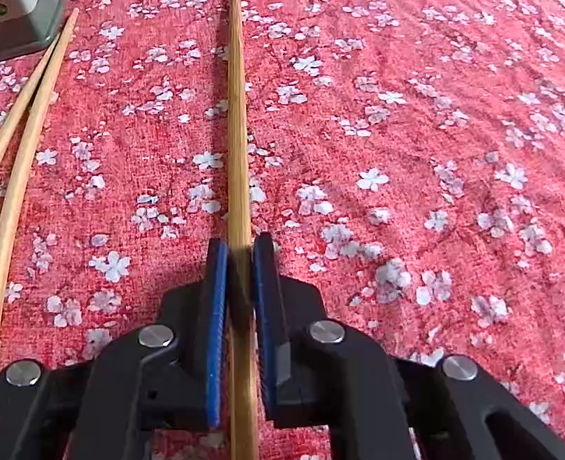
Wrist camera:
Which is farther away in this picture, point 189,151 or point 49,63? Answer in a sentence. Comparing point 189,151 with point 49,63, the object at greater depth is point 49,63.
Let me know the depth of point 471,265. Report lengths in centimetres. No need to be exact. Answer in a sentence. From the lens, point 471,265 is about 13 centimeters away.
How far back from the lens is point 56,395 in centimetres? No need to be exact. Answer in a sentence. Point 56,395 appears at a camera distance of 7 centimeters.
